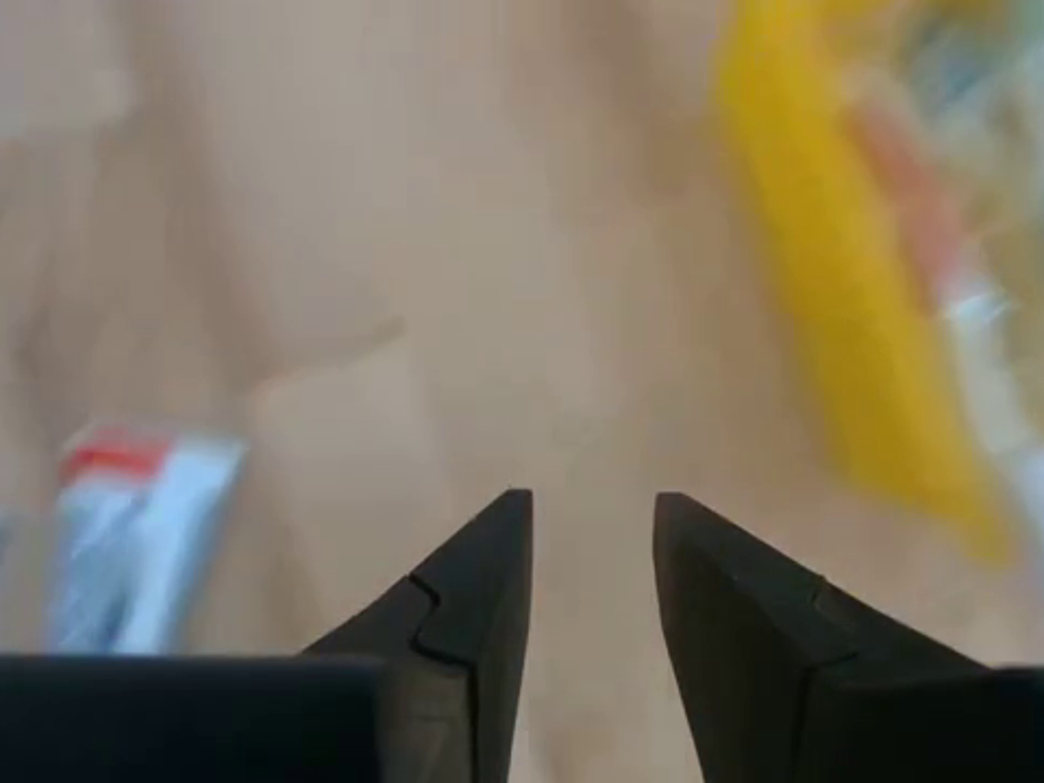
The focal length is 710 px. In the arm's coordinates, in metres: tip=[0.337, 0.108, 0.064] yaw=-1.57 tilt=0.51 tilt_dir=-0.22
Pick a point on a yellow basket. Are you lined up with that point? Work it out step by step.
Yellow basket: pixel (877, 359)
Where the gripper would land: (544, 503)
Offset right in the picture ≈ 0.070 m
Offset up in the picture ≈ 0.032 m
Picture right, in the arm's axes = (cos(yaw), sin(yaw)) = (cos(-1.57), sin(-1.57)) = (0.001, -1.000)
Picture up, in the arm's axes = (-sin(yaw), cos(yaw)) = (1.000, 0.001)
Move = offset right · picture right + offset up · picture up = 0.070 · (0.001, -1.000) + 0.032 · (1.000, 0.001) = (0.032, -0.070) m
Target = tip + move = (0.337, 0.108) + (0.032, -0.070) = (0.369, 0.038) m
Length of the move = √(0.032² + (-0.070)²) = 0.077 m
Lined up (within 0.02 m)? 0.077 ≥ 0.02, so no
